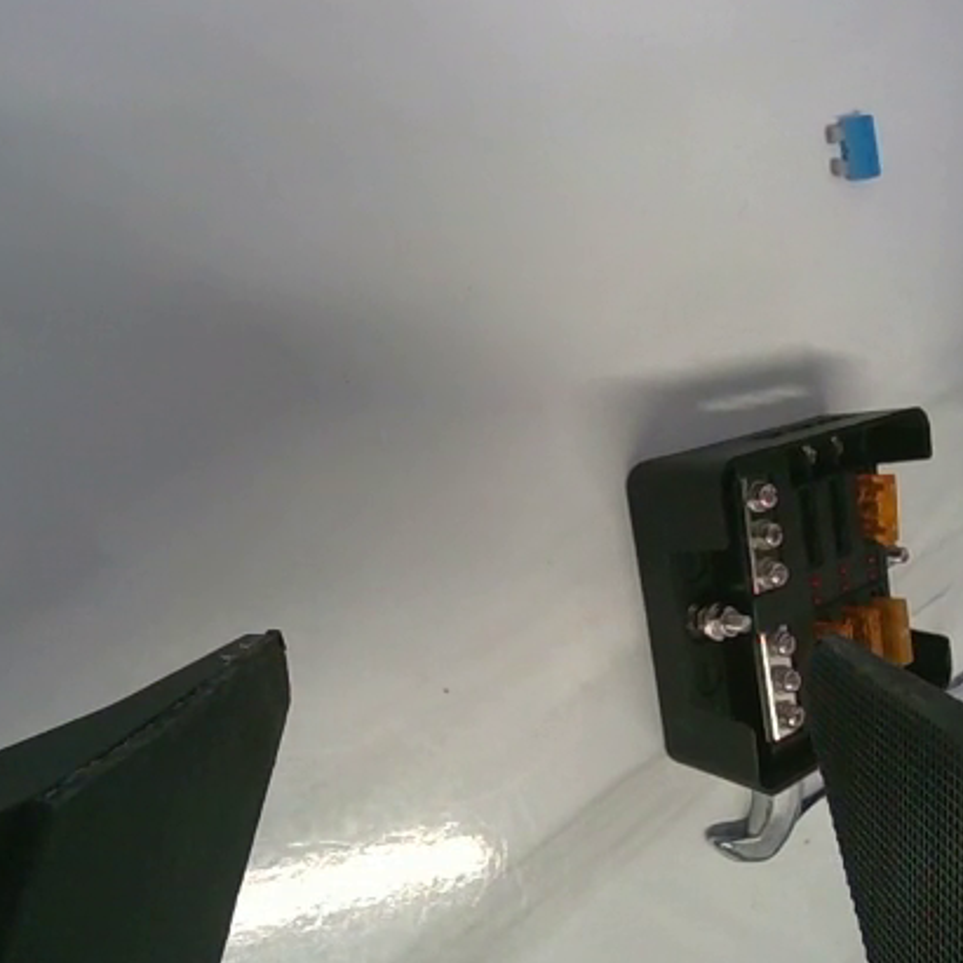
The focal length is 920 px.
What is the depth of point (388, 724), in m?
0.20
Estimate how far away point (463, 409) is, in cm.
20.9
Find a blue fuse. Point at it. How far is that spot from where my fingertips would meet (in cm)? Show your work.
Where the fingertips would meet: at (506, 645), depth ≈ 15.0 cm
Blue fuse: at (856, 137), depth ≈ 28.1 cm
Ahead = object depth − fingertip depth = 28.1 − 15.0 = 13.1 cm
Right of the fingertips ≈ 10.2 cm
Down from the fingertips ≈ -14.0 cm
Total distance = √(ahead² + right² + down²) = √(13.1² + 10.2² + (-14.0)²) = 21.7 cm
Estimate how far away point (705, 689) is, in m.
0.23
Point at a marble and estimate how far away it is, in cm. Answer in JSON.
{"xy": [240, 297], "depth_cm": 17.8}
